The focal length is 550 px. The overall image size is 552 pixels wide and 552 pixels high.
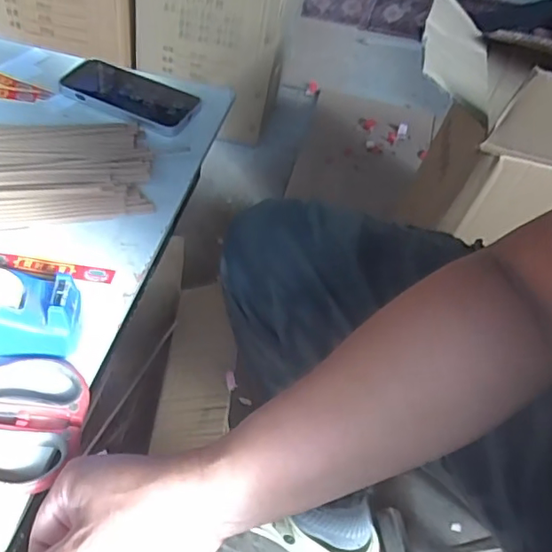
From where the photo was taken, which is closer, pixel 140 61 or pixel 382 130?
pixel 140 61

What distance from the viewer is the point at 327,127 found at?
4.734 feet

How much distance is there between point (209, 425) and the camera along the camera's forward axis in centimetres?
56.7

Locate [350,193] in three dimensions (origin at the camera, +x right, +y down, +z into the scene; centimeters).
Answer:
(16.5, -18.9, 135.6)

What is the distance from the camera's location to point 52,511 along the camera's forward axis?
30.1 centimetres

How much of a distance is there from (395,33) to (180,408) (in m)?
1.523

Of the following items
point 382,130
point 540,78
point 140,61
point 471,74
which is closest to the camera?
point 540,78

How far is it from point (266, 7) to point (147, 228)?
781 mm

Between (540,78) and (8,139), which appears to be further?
(540,78)

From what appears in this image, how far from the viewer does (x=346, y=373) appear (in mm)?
333

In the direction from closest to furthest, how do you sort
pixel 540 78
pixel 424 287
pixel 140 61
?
pixel 424 287 → pixel 540 78 → pixel 140 61

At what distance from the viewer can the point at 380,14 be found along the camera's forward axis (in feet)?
5.641

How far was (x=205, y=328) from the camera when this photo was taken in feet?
2.151

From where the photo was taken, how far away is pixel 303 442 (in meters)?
0.305

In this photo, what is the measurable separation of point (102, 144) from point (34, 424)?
31.0 cm

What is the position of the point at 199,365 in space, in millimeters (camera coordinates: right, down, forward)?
(-90, 104, 623)

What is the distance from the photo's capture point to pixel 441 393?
325 millimetres

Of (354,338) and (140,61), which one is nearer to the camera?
(354,338)

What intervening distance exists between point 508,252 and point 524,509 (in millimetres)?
211

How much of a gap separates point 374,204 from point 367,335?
1020 mm

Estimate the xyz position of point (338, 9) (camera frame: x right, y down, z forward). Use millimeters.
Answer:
(166, -760, 1709)

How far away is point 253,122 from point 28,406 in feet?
3.565

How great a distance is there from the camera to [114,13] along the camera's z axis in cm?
117.1
